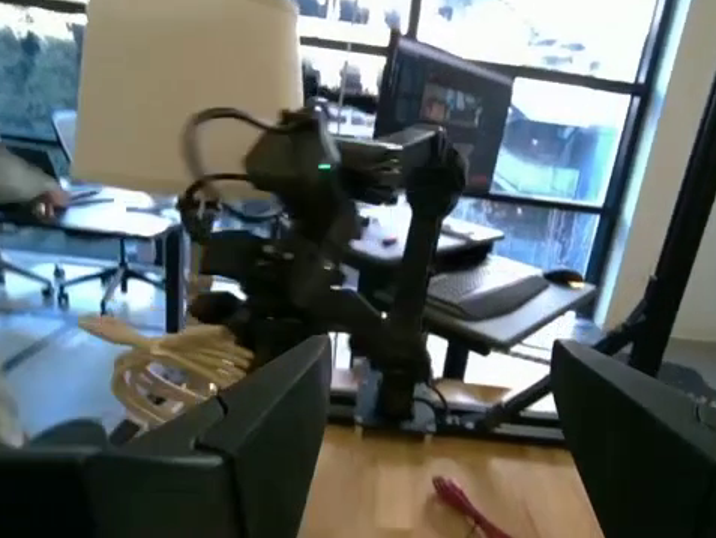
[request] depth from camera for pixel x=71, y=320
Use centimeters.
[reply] ~291.7 cm
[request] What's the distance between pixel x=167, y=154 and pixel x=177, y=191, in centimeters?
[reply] ~3.6 cm
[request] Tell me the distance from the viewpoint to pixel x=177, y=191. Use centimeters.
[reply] ~47.5 cm
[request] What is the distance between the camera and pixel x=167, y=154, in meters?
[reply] ~0.471 m
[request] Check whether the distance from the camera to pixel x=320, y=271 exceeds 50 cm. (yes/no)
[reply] no
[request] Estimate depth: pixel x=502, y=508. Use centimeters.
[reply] ~62.4 cm
